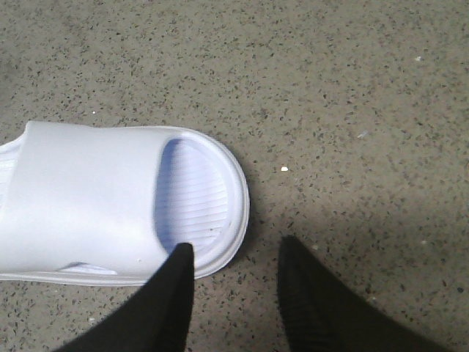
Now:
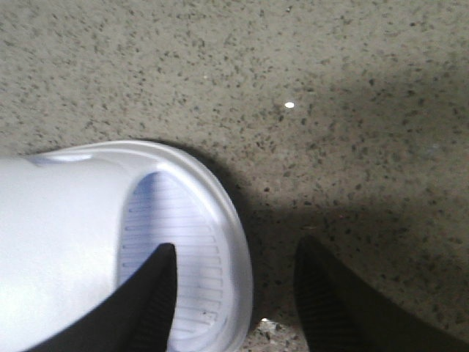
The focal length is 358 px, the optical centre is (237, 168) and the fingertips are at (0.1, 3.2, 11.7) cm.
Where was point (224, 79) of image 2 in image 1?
[227, 93]
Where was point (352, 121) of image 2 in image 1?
[313, 118]
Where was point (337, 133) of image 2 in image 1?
[303, 125]
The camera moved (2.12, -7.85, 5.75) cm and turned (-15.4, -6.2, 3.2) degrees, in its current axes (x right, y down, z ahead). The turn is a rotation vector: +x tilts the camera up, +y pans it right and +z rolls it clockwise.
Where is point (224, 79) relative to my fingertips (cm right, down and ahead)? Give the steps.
In image 1: (227, 93)
Lens distortion: small
Corrected for the turn = (227, 93) rotated by (15.4, 6.2, -3.2) degrees = (259, -17)
Disparity in y = -17 - 79 = -96 px
Pixels from centre = -17 - 168 = -185 px
Depth = (focal length · move down - pixels from centre · move ahead) / disparity = (358 · (-7.85) - (-185) · 5.75) / (-96) = (-2810.3 - (-1063.75)) / (-96) = -1746.55 / (-96) = 18.2 cm
Right of the camera = (x - centre x) · depth / focal length = (224 - 237) · 18.2 / 358 = -0.7 cm
Down from the camera = (y - centre y) · depth / focal length = (79 - 168) · 18.2 / 358 = -4.5 cm
Offset = (right, down, depth) - fingertips = (-0.7, -4.5, 18.2) - (0.1, 3.2, 11.7) = (-0.8, -7.7, 6.5) cm
Would the fingertips close on that exact spot? no
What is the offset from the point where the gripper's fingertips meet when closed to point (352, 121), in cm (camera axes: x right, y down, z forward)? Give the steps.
In image 1: (313, 118)
Lens distortion: small
Corrected for the turn = (313, 118) rotated by (15.4, 6.2, -3.2) degrees = (357, 4)
Disparity in y = 4 - 121 = -117 px
Pixels from centre = 4 - 168 = -164 px
Depth = (focal length · move down - pixels from centre · move ahead) / disparity = (358 · (-7.85) - (-164) · 5.75) / (-117) = (-2810.3 - (-943)) / (-117) = -1867.3 / (-117) = 16.0 cm
Right of the camera = (x - centre x) · depth / focal length = (352 - 237) · 16.0 / 358 = 5.1 cm
Down from the camera = (y - centre y) · depth / focal length = (121 - 168) · 16.0 / 358 = -2.1 cm
Offset = (right, down, depth) - fingertips = (5.1, -2.1, 16.0) - (0.1, 3.2, 11.7) = (5.0, -5.3, 4.3) cm
Would the fingertips close on that exact spot? no
